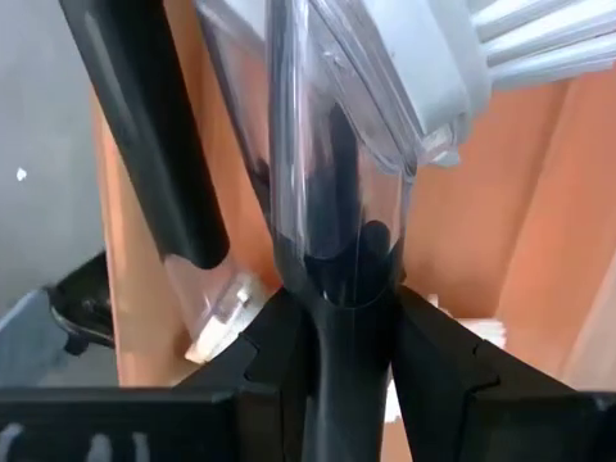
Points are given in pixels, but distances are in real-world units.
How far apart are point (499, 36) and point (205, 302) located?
0.166 meters

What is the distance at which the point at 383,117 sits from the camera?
7.3 cm

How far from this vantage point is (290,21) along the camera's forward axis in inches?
2.77

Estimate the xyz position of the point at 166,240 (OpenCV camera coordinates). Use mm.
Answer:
(-60, 4, 178)

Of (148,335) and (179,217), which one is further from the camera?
(148,335)

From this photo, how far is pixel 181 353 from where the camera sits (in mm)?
237

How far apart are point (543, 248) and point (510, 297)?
0.100 feet

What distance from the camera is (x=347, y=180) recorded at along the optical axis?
0.076m

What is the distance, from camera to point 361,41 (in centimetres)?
6.9

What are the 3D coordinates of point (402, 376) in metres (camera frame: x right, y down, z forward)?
(0.020, 0.031, 0.089)

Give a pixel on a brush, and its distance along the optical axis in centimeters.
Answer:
(345, 167), 7.6 centimeters

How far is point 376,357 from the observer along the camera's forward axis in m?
0.090

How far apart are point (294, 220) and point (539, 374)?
5.0cm

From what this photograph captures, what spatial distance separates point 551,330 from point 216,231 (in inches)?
6.96

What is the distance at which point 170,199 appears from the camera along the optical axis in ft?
0.541

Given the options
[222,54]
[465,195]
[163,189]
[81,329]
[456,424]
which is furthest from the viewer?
[81,329]

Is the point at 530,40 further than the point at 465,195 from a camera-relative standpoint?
No

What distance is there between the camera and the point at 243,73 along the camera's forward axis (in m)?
0.097
